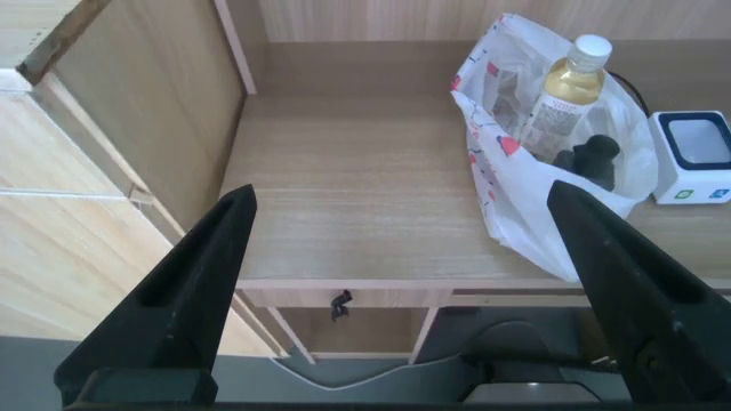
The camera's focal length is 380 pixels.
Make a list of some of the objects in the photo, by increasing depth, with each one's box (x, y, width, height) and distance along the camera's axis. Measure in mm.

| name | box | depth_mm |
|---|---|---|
| black object | [54, 185, 203, 221] | 73 |
| black object | [548, 182, 183, 221] | 77 |
| wooden cabinet | [0, 0, 282, 356] | 344 |
| black object | [553, 135, 67, 57] | 385 |
| clear plastic bottle | [519, 34, 93, 128] | 418 |
| white electronic device | [649, 111, 82, 93] | 476 |
| black object | [330, 290, 23, 32] | 494 |
| wooden cabinet | [216, 0, 515, 362] | 562 |
| white plastic bag | [451, 14, 207, 268] | 574 |

